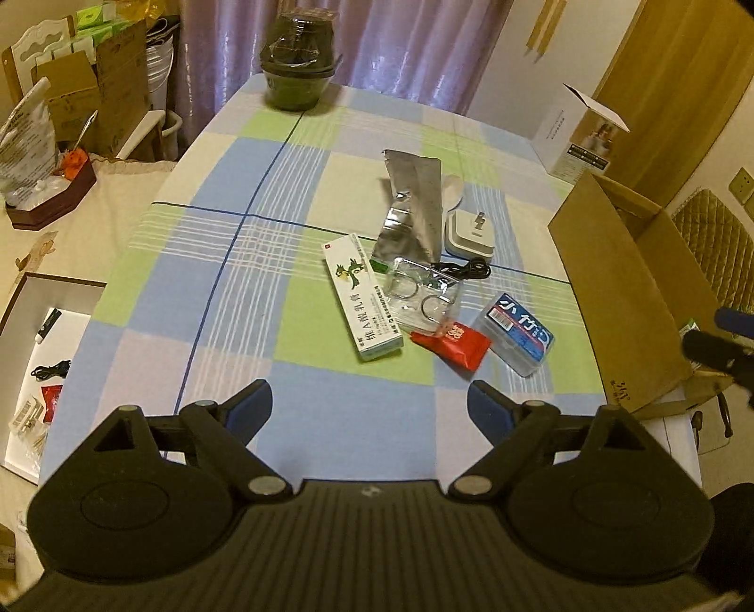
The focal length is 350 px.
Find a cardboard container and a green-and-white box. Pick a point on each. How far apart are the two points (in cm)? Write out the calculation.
Cardboard container: at (116, 92), depth ≈ 71.9 cm
Green-and-white box: at (375, 332), depth ≈ 29.5 cm
Gap in the image plane ≈ 103.5 cm
Depth gap = 71.9 − 29.5 = 42.4 cm
Distance = √(gap in the image plane² + depth gap²) = √(103.5² + 42.4²) = 111.8 cm
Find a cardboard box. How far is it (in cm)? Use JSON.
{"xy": [571, 143], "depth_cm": 56.7}
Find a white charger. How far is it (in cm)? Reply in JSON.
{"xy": [470, 234], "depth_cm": 41.1}
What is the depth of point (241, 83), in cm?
125.6
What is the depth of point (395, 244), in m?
0.373
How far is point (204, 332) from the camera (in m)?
0.291
